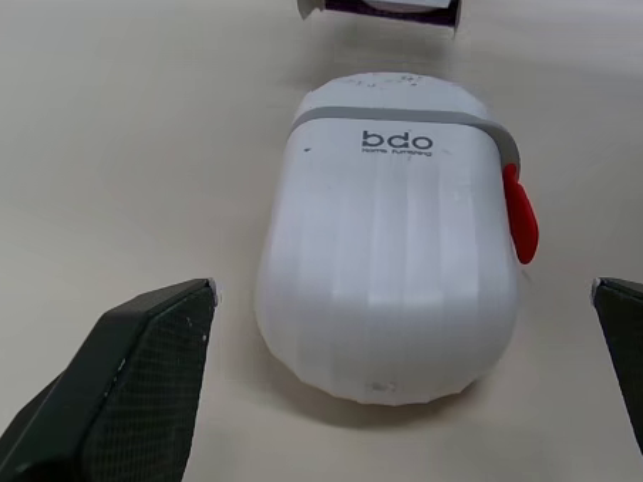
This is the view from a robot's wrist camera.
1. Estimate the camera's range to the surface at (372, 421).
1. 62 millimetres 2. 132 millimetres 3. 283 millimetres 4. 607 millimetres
2
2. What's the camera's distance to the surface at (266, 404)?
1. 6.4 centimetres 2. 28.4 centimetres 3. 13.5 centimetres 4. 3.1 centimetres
3
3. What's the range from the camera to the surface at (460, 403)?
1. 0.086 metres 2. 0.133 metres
2
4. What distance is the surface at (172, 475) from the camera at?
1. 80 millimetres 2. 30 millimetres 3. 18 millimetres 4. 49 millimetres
1
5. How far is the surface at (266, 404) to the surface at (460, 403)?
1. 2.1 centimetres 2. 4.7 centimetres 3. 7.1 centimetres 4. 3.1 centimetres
2
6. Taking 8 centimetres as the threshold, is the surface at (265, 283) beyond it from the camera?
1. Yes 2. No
1
